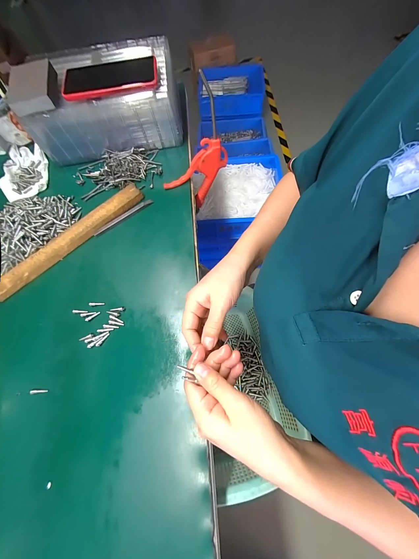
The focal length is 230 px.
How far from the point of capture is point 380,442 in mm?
156

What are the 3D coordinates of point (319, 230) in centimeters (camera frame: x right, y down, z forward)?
(9.8, -4.3, 20.2)

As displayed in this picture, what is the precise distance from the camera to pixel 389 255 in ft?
0.468

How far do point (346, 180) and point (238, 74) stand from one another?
5.467 feet

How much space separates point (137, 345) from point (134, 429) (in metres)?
0.108

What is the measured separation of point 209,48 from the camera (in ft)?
4.272

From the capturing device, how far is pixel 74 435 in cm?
30.4

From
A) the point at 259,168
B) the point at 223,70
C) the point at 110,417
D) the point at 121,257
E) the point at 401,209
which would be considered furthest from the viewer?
the point at 223,70

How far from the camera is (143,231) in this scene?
1.335 ft

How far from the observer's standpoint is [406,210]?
0.133 meters

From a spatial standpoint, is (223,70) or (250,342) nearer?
(250,342)

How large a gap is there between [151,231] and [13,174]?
1.086 ft

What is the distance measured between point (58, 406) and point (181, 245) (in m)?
0.295

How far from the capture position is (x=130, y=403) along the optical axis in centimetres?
31.2

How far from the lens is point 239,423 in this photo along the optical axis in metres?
0.204

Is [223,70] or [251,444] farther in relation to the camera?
[223,70]

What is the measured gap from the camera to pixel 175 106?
0.404 metres

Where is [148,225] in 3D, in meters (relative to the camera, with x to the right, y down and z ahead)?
(-0.110, -0.097, 0.412)

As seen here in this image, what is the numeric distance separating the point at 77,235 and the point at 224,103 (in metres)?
1.329

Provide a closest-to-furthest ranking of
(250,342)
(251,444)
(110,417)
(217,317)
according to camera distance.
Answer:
(251,444) → (217,317) → (110,417) → (250,342)

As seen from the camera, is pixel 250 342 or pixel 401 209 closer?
pixel 401 209

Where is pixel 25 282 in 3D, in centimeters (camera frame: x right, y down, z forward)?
(-30.9, 0.6, 38.3)

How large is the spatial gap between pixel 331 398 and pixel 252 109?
1.593 m
